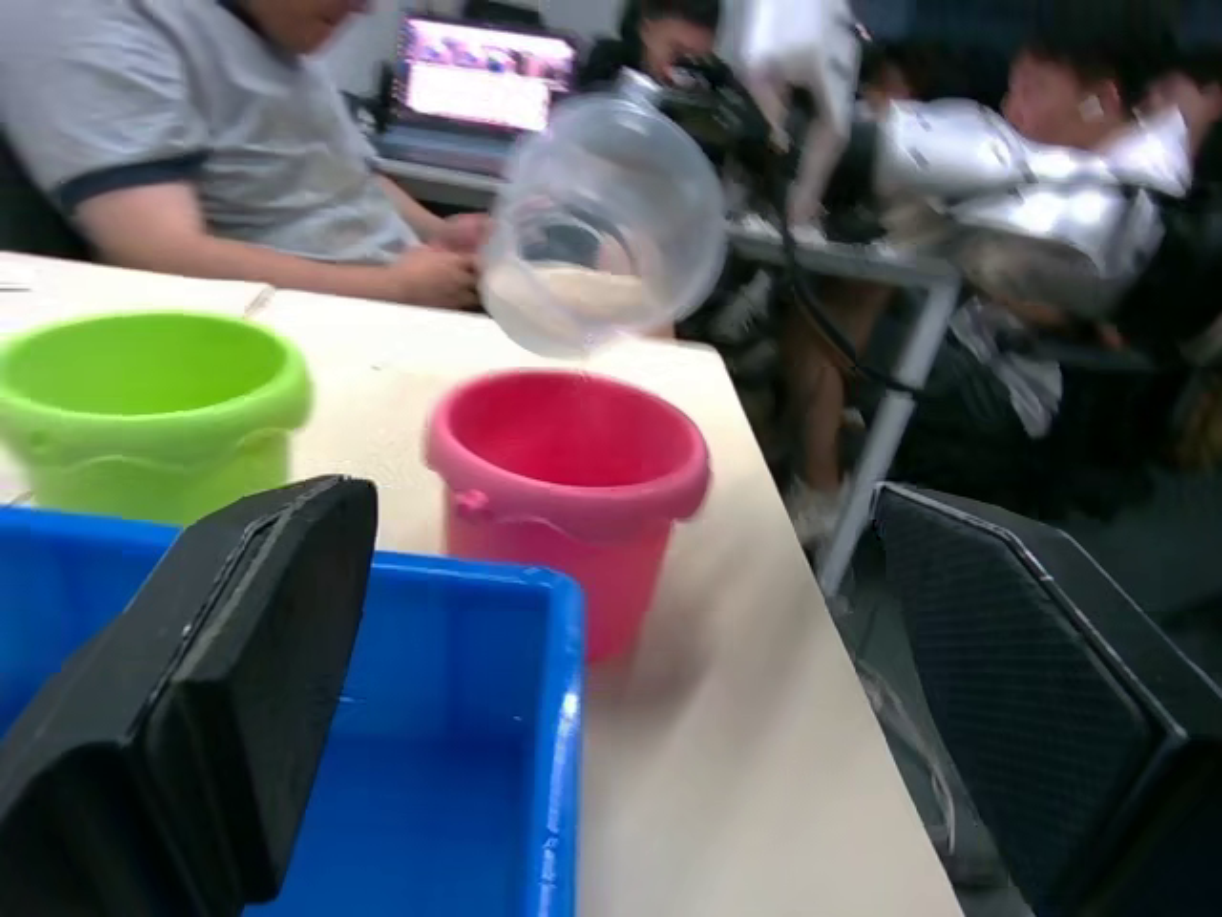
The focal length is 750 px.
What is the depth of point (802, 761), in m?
0.299
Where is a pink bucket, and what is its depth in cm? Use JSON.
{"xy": [537, 495], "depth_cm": 26.8}
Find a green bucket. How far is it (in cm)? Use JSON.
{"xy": [142, 438], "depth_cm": 27.1}
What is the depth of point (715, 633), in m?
0.361
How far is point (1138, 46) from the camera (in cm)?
87.8
